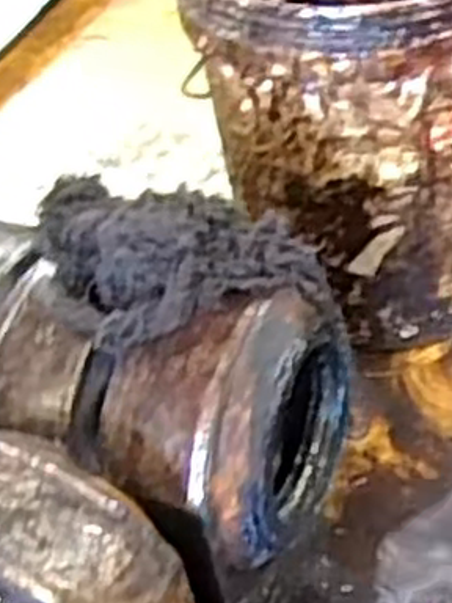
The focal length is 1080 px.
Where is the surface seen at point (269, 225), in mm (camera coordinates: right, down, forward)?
(30, -51, 744)

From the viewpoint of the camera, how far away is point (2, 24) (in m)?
1.637

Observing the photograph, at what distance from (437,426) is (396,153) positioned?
0.243 m

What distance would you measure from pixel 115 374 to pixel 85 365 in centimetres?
2.3

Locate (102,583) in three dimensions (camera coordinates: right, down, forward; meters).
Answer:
(-0.070, 0.160, 0.612)

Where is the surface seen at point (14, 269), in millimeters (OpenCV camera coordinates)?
(-150, -22, 800)

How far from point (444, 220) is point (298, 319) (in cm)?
25.9

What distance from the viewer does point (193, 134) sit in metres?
1.361

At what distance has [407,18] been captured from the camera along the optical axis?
0.799 meters

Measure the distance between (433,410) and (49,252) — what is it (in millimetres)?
389

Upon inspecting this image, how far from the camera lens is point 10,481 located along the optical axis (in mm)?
630

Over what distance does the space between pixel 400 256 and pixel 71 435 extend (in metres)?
0.370

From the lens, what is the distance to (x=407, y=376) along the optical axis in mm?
998

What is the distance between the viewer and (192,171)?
1314 mm

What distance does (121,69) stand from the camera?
150.8 centimetres

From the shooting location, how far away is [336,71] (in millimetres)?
823

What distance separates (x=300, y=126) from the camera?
880 mm

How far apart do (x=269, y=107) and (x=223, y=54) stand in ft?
0.175
